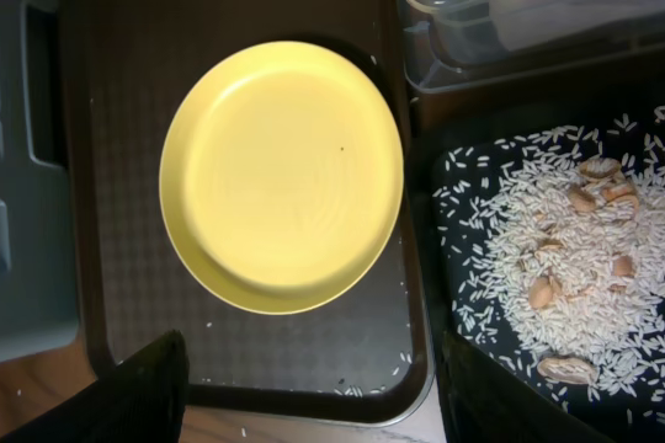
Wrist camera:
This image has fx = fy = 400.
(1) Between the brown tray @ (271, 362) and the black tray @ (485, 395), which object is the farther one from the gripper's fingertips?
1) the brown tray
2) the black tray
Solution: 1
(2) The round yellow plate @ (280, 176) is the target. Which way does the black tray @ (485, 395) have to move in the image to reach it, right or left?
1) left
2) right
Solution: 1
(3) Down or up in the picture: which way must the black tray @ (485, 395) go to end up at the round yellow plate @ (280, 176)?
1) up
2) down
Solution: 1
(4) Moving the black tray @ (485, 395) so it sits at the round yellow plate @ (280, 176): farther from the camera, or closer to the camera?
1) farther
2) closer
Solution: 1
